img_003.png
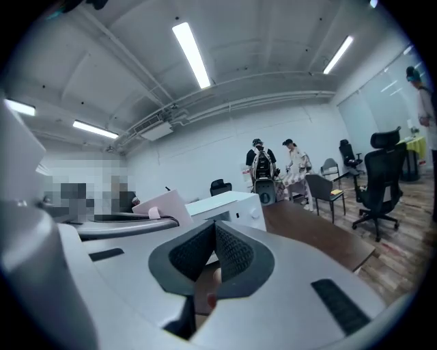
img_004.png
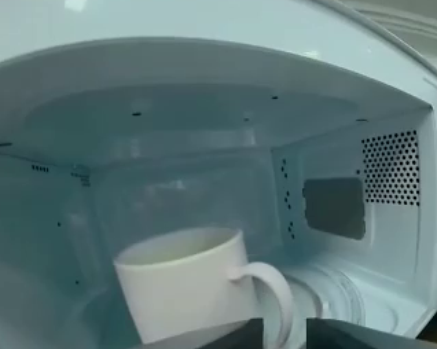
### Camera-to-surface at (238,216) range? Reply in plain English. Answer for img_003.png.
Roughly 0.42 meters.

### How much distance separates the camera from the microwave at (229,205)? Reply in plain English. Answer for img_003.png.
That's 0.42 meters.

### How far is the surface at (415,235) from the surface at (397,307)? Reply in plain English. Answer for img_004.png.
My estimate is 0.07 meters.

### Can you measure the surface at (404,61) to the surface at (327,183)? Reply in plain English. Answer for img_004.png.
About 0.16 meters, straight-line.

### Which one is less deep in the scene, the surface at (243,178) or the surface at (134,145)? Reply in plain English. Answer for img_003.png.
Closer: the surface at (243,178)

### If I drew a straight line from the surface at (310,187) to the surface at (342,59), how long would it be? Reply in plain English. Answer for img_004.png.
Estimated: 0.20 meters.

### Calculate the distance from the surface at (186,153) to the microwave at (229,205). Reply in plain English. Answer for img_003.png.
Best guess: 2.78 meters.

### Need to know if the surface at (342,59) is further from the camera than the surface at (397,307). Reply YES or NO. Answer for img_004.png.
NO

